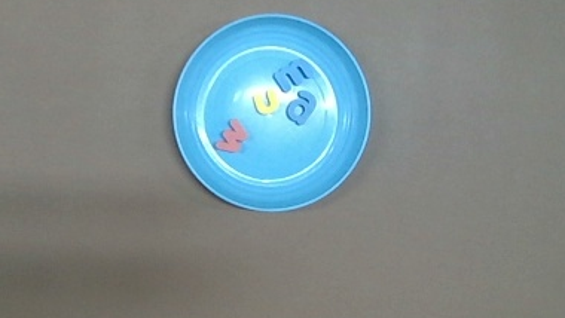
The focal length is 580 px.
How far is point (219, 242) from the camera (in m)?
0.60
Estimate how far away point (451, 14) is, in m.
0.60
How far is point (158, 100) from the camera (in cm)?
59.9
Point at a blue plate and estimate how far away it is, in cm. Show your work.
Location: (271, 92)
Endpoints: (202, 43), (341, 182)
Apparent size = √((341 - 202)² + (182 - 43)²) = 197 px
True size ≈ 19.7 cm
Depth = focal length × true size / apparent size = 580 × 19.7 / 197 = 58.0 cm
